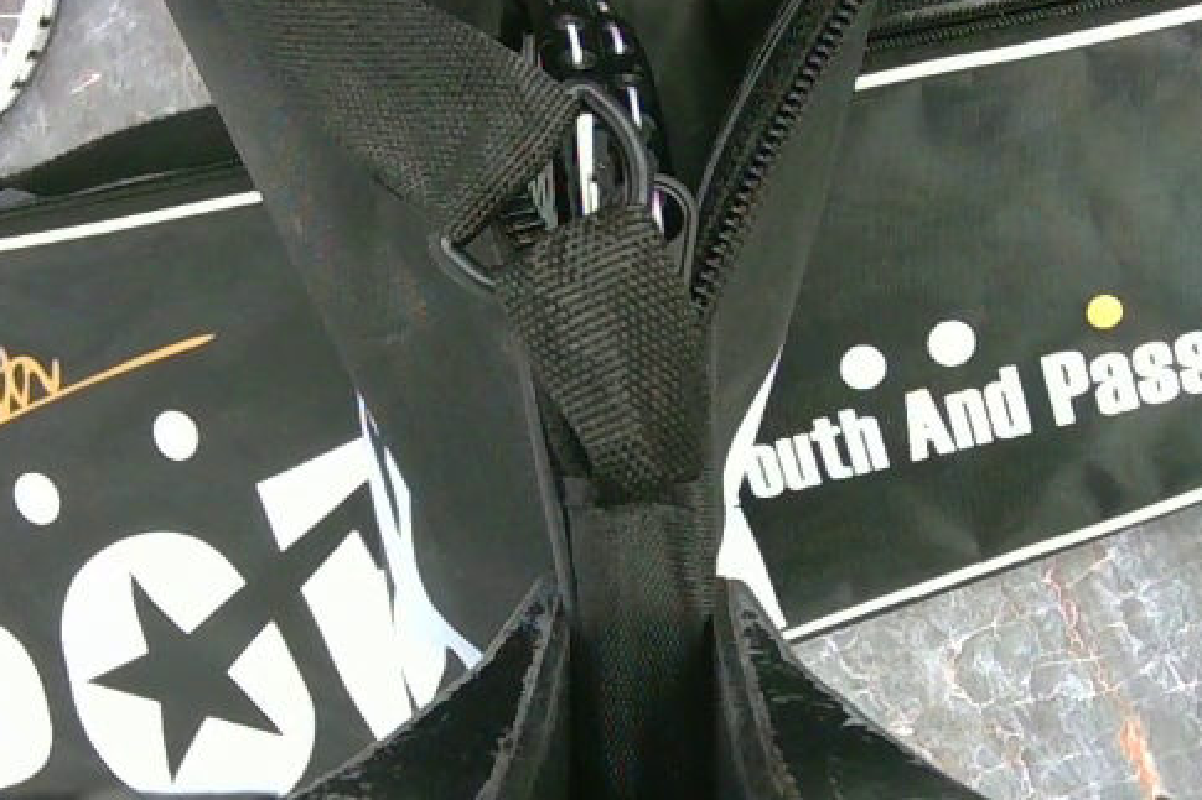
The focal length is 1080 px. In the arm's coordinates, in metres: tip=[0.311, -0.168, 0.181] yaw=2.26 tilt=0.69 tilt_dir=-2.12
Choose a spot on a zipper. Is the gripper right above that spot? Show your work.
Zipper: pixel (990, 16)
Where the gripper would land: (801, 405)
Error right in the image ≈ 0.044 m
Error up in the image ≈ 0.101 m
Image right, in the arm's axes = (cos(yaw), sin(yaw)) = (cos(2.26), sin(2.26)) = (-0.636, 0.772)
Image up, in the arm's axes = (-sin(yaw), cos(yaw)) = (-0.772, -0.636)
Move = error right × image right + error up × image up = 0.044 × (-0.636, 0.772) + 0.101 × (-0.772, -0.636) = (-0.106, -0.030) m
Target = tip + move = (0.311, -0.168) + (-0.106, -0.030) = (0.205, -0.198) m
Distance to move = √((-0.106)² + (-0.030)²) = 0.110 m
Lined up (within 0.02 m)? 0.110 ≥ 0.02, so no
